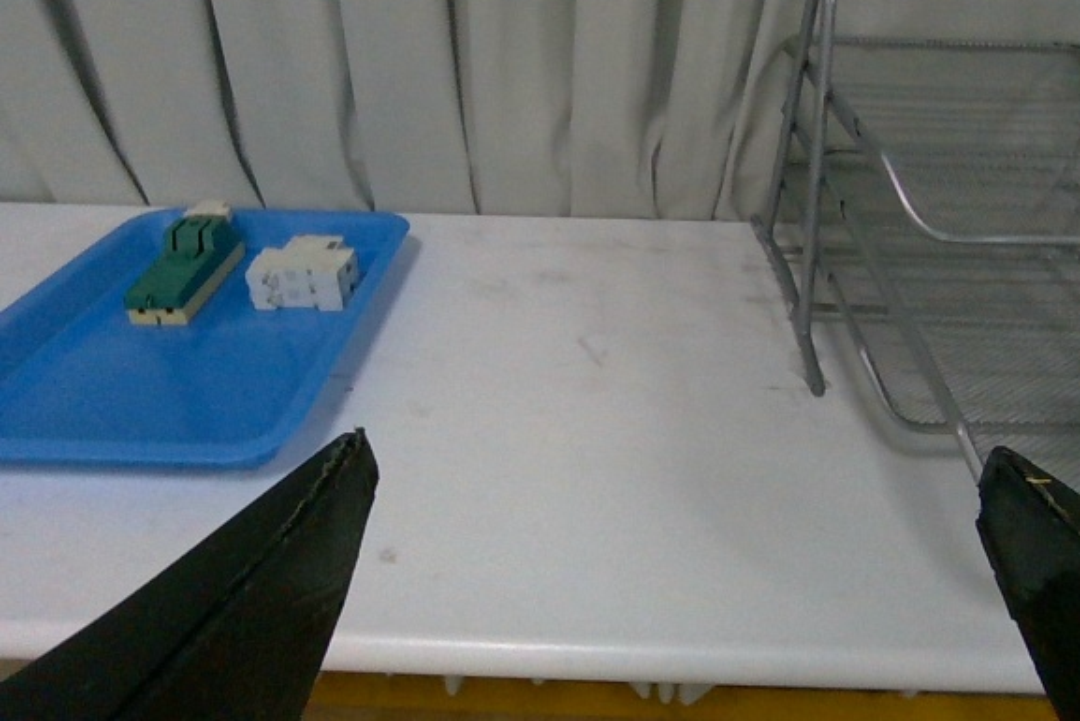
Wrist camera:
physical length of the green-and-cream block located at 184,266 (cm)	12.0
the white block located at 304,274 span across (cm)	8.5
breadth of the green-and-cream block located at 184,266 (cm)	5.6
